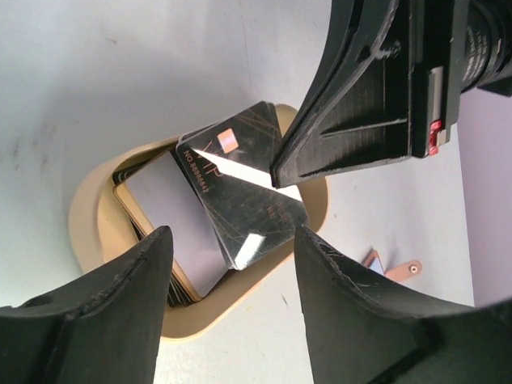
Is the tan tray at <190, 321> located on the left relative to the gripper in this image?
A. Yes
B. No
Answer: A
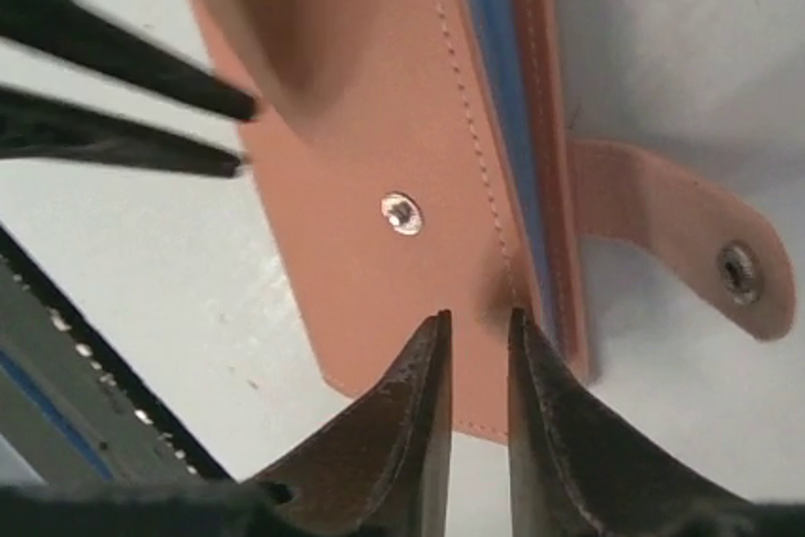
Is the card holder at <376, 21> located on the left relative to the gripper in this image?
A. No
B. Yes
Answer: B
